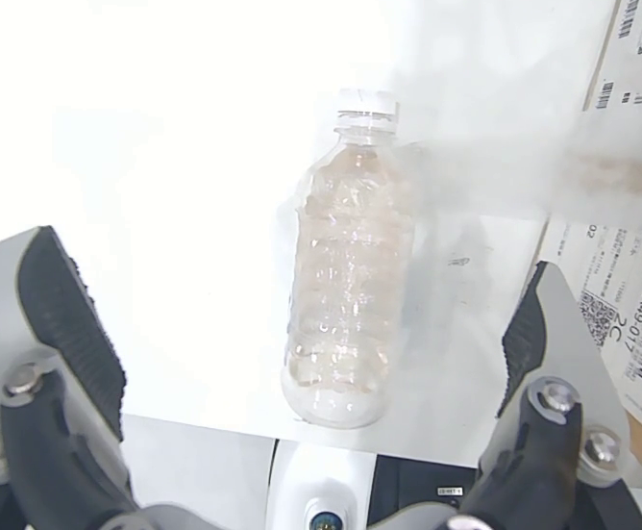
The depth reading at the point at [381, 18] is 25 centimetres.
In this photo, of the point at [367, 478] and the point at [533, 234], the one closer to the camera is the point at [533, 234].
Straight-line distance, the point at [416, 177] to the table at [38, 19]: 24 centimetres.
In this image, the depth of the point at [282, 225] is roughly 29 centimetres.
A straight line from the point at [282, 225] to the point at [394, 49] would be 12 centimetres long.
